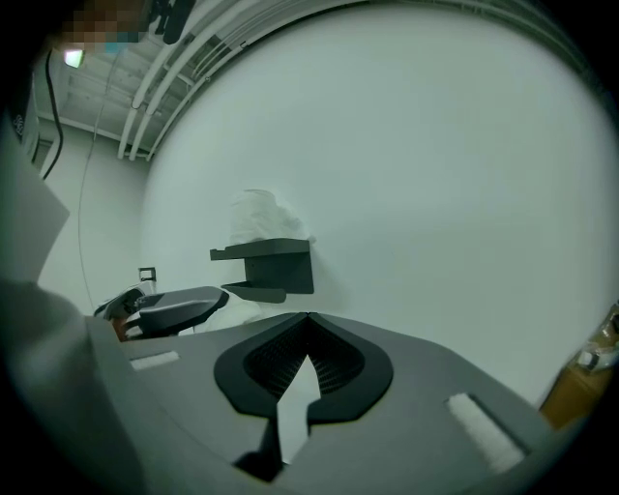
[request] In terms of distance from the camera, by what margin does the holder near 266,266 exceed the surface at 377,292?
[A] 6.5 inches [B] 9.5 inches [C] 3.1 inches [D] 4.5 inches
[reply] [C] 3.1 inches
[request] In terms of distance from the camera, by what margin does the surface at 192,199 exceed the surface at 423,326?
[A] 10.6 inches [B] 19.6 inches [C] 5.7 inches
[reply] [A] 10.6 inches
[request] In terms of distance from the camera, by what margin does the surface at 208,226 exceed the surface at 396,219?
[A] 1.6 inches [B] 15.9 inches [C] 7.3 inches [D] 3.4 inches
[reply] [C] 7.3 inches
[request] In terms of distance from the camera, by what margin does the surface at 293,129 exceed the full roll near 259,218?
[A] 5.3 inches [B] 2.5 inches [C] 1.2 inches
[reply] [B] 2.5 inches
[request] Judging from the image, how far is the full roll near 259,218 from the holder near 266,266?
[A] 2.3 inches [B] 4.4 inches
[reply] [B] 4.4 inches
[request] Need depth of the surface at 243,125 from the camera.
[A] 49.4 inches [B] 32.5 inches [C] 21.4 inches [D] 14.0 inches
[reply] [D] 14.0 inches
